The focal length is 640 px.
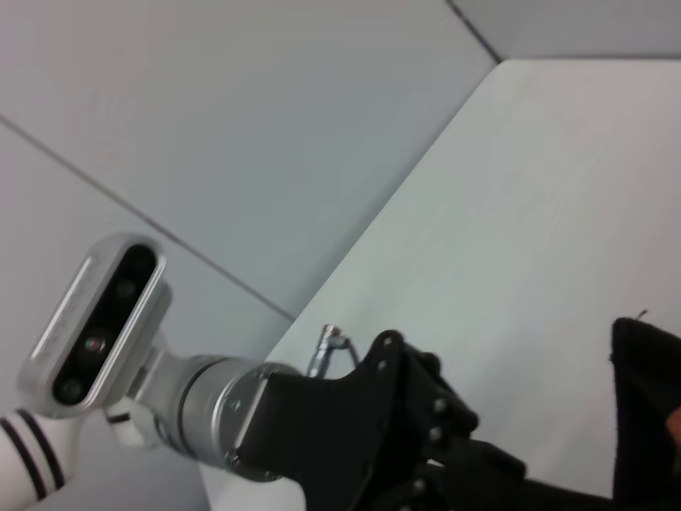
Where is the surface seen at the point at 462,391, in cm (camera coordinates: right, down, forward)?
(9.0, 10.6, 50.8)

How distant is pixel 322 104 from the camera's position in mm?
740

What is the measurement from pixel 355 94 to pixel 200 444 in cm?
57.1

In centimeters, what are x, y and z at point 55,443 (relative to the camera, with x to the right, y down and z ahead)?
(-18.0, 11.5, 40.1)

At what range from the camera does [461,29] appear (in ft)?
2.530

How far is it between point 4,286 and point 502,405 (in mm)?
517

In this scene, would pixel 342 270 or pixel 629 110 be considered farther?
pixel 342 270

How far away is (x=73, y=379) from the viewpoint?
0.829 feet

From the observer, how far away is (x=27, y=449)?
0.391m

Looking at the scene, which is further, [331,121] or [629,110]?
[331,121]

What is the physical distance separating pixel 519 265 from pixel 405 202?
23.5cm

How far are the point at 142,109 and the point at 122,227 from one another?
0.127 m

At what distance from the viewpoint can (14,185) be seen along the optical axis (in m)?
0.650

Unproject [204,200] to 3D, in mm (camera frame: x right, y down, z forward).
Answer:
(-160, -63, 722)

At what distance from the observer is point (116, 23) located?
2.101ft

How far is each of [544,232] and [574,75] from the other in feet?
0.668

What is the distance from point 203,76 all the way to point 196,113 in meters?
0.039

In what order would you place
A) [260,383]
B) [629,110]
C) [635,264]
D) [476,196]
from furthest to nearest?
1. [476,196]
2. [629,110]
3. [635,264]
4. [260,383]

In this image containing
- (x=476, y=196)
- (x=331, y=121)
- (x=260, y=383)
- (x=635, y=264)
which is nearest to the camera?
(x=260, y=383)

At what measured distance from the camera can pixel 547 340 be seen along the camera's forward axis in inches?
18.52

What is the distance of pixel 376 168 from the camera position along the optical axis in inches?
31.06

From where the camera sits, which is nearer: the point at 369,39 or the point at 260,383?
the point at 260,383

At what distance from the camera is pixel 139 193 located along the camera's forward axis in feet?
2.278
